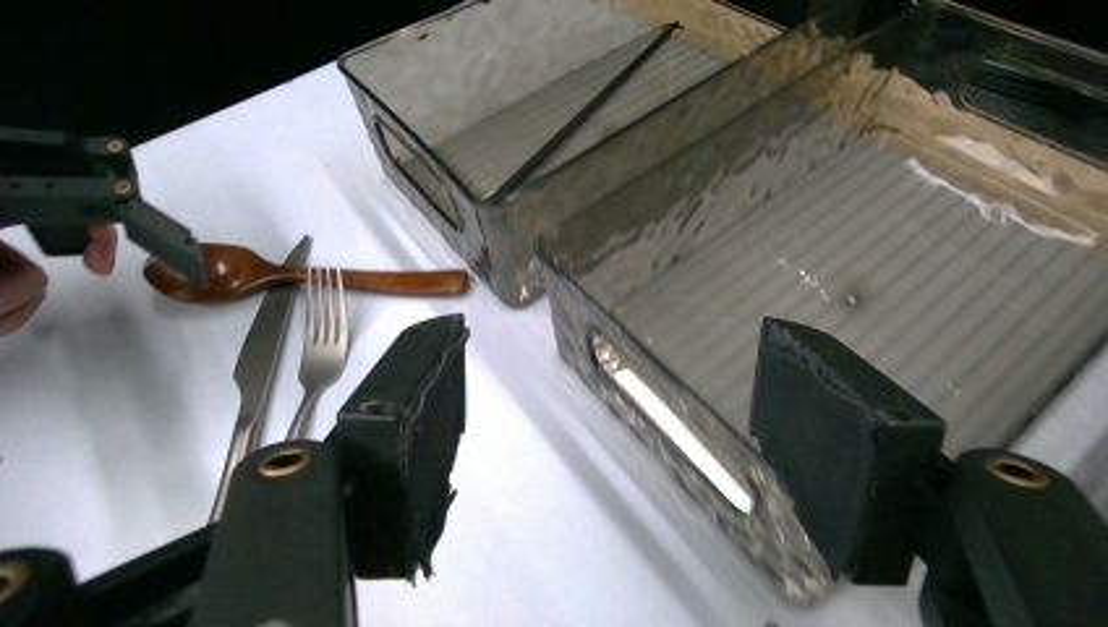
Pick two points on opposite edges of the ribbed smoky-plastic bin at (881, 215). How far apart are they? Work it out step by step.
True span ≈ 17.7 cm
Edges: (754, 105), (1011, 438)
Span in the image = sqrt((1011 - 754)^2 + (438 - 105)^2) = 421 px
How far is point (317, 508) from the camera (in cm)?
5.9
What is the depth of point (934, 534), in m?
0.066
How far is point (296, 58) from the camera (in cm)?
55.9
